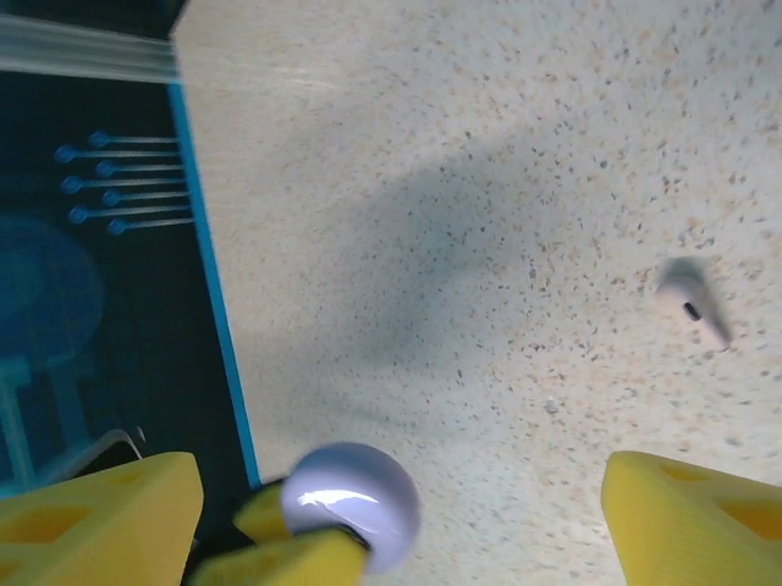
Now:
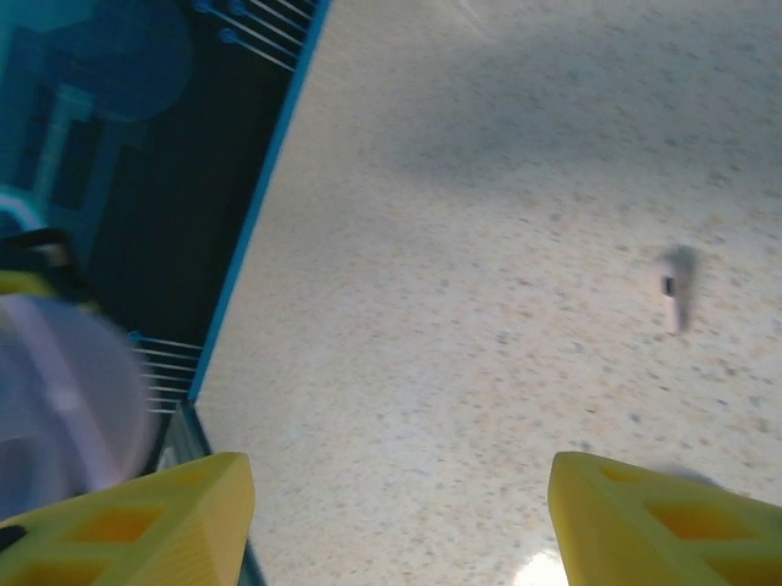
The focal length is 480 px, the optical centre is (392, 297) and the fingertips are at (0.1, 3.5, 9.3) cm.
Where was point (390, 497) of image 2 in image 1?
out of view
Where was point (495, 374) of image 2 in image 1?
[564, 445]
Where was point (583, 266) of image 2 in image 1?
[588, 312]
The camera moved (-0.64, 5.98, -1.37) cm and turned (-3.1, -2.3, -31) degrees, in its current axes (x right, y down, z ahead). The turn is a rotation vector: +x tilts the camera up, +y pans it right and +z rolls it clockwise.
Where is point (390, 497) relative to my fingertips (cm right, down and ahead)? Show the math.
Match in image 1: out of view, so can't triangulate
Estimated depth ≈ 30.8 cm
Right of the camera = (x - centre x) · depth / focal length = (390 - 392) · 30.8 / 480 = -0.1 cm
Down from the camera = (y - centre y) · depth / focal length = (497 - 297) · 30.8 / 480 = 12.8 cm
From the fingertips = (right, down, depth) - fingertips = (-0.1, 12.8, 30.8) - (0.1, 3.5, 9.3) = (-0.2, 9.3, 21.5) cm
Would the fingertips close on that exact spot? no
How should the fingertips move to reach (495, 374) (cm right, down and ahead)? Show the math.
Match in image 1: (564, 445)
Lens distortion: small
Corrected for the turn = (564, 445) rotated by (3.1, 2.3, 31) degrees = (488, 491)
Parallax in y = 491 - 374 = 117 px
Pixels from centre = 491 - 297 = 194 px
Depth = (focal length · move down - pixels from centre · move ahead) / parallax = (480 · 5.98 - 194 · (-1.37)) / 117 = (2870.4 - (-265.78)) / 117 = 3136.18 / 117 = 26.8 cm
Right of the camera = (x - centre x) · depth / focal length = (495 - 392) · 26.8 / 480 = 5.8 cm
Down from the camera = (y - centre y) · depth / focal length = (374 - 297) · 26.8 / 480 = 4.3 cm
From the fingertips = (right, down, depth) - fingertips = (5.8, 4.3, 26.8) - (0.1, 3.5, 9.3) = (5.7, 0.8, 17.5) cm
Would the fingertips close on that exact spot? no
